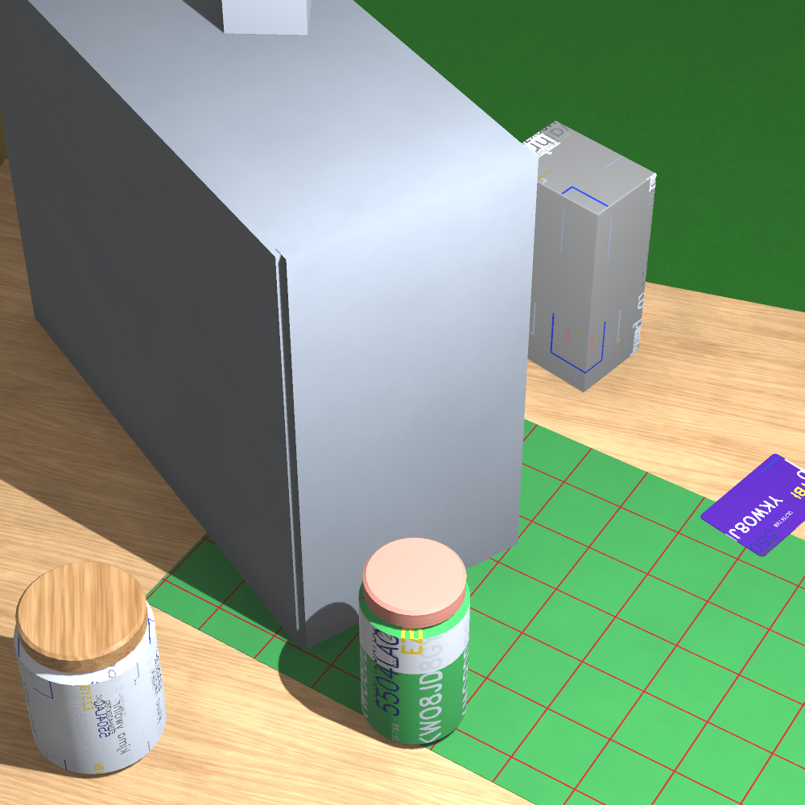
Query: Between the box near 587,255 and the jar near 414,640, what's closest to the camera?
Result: the jar
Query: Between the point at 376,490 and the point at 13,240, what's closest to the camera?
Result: the point at 376,490
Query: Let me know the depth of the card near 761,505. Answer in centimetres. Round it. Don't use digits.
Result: one hundred forty centimetres
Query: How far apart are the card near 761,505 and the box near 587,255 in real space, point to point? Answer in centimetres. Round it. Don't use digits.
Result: twenty-one centimetres
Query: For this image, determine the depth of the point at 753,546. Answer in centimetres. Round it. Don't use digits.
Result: one hundred thirty-seven centimetres
